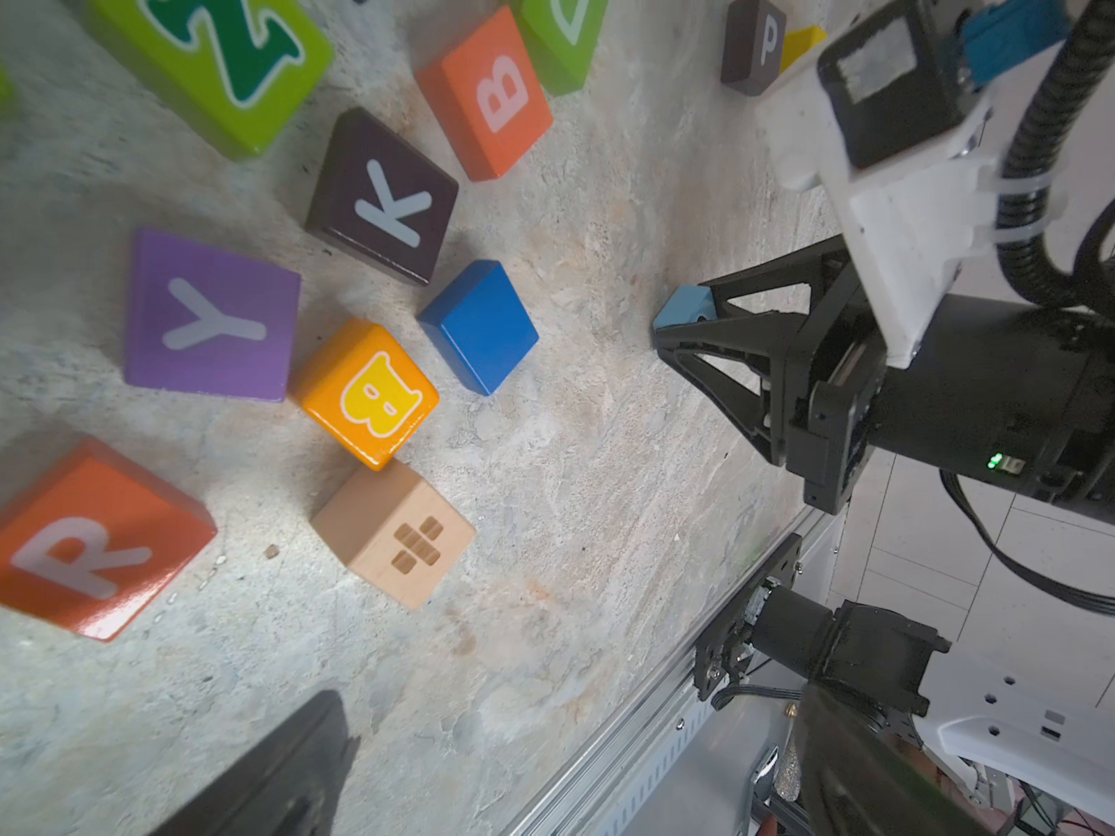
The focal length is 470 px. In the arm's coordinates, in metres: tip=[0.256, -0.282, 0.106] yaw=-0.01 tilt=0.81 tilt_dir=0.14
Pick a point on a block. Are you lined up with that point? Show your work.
Block: at (214, 303)
Going straight down, the gripper lands at: (415, 569)
Gap right in the image ≈ -0.031 m
Gap up in the image ≈ 0.072 m
Image right, in the arm's axes = (cos(yaw), sin(yaw)) = (cos(-0.01), sin(-0.01)) = (1.000, -0.010)
Image up, in the arm's axes = (-sin(yaw), cos(yaw)) = (0.010, 1.000)
Move = gap right · image right + gap up · image up = -0.031 · (1.000, -0.010) + 0.072 · (0.010, 1.000) = (-0.030, 0.072) m
Goal = tip + move = (0.256, -0.282) + (-0.030, 0.072) = (0.226, -0.210) m
Distance to move = √((-0.030)² + 0.072²) = 0.078 m
Lined up (within 0.02 m)? 0.078 ≥ 0.02, so no
